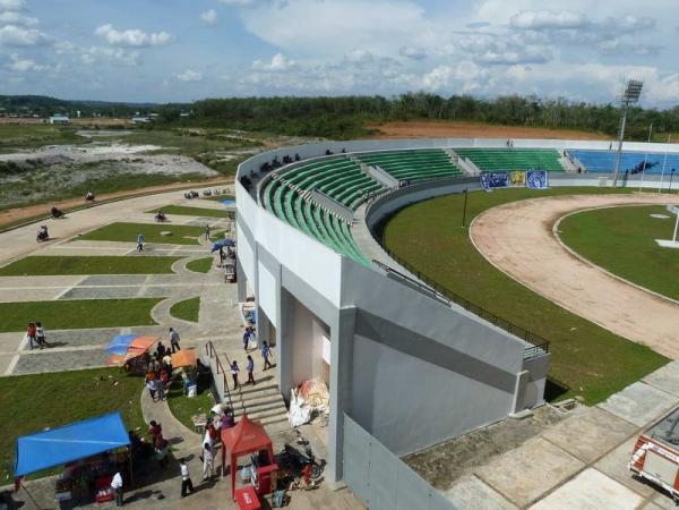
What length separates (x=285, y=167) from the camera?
134ft

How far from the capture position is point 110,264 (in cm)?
3359

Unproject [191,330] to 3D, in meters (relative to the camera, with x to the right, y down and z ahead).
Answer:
(-7.09, 3.61, 23.89)

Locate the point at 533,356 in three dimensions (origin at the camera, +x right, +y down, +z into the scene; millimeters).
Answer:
(6683, 3488, 17141)

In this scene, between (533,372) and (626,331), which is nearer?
(533,372)

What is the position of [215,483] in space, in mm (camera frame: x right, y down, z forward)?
(-3513, 6464, 14109)

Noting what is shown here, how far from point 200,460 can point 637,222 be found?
44.6 metres

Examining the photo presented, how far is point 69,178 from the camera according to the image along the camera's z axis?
71.2 m

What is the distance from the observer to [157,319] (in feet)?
82.8

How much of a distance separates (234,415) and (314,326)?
3.94 meters

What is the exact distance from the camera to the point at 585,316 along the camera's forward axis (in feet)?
81.4

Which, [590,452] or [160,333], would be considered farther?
[160,333]

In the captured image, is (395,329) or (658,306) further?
(658,306)

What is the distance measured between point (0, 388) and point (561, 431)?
20054 millimetres

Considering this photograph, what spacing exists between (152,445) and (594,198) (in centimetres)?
5588

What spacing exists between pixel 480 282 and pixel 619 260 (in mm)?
12187

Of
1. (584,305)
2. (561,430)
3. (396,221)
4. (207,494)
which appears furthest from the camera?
(396,221)

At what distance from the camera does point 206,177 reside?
74250 millimetres

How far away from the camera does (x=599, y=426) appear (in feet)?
53.7

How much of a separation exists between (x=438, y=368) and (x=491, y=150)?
59.1m

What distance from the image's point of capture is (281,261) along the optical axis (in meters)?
16.6

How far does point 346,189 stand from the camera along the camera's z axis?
1741 inches

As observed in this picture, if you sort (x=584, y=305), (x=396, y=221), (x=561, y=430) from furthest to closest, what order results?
1. (x=396, y=221)
2. (x=584, y=305)
3. (x=561, y=430)
